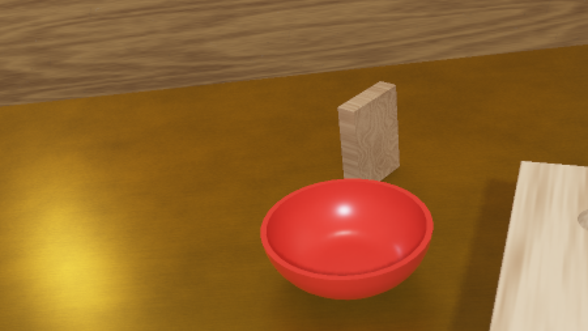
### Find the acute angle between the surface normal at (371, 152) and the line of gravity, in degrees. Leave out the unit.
90

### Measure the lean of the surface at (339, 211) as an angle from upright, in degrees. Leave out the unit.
36

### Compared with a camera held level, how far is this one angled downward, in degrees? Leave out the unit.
30

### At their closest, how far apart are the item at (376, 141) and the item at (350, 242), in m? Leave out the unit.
0.027

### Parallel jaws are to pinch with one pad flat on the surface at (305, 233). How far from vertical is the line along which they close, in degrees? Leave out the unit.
45

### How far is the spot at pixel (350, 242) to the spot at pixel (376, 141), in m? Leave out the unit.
0.075

